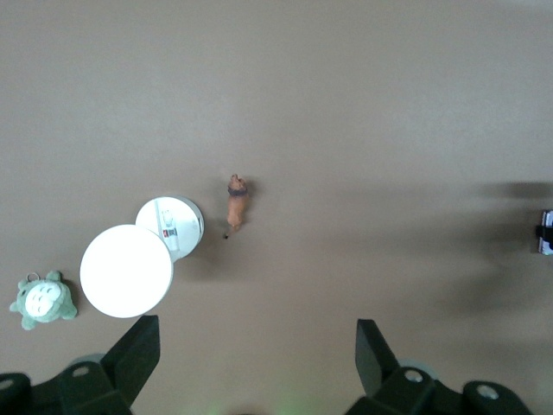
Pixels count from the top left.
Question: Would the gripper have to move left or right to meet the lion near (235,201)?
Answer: Left

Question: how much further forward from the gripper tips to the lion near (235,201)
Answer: Approx. 412 mm

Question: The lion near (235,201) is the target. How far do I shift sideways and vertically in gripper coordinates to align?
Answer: 65 mm to the left, 44 mm up

